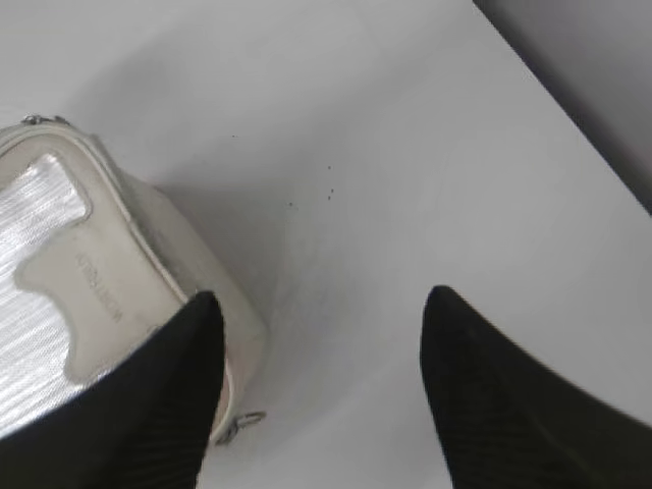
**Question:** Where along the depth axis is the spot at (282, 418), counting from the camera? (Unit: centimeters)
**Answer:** 35.8 centimeters

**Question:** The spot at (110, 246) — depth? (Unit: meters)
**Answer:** 0.246 meters

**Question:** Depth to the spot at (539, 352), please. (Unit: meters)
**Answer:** 0.358 meters

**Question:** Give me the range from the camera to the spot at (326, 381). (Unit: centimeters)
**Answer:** 36.1 centimeters

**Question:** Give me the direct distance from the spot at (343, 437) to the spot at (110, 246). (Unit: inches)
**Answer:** 8.3 inches

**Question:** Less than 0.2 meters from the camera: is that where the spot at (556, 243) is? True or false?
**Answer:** false

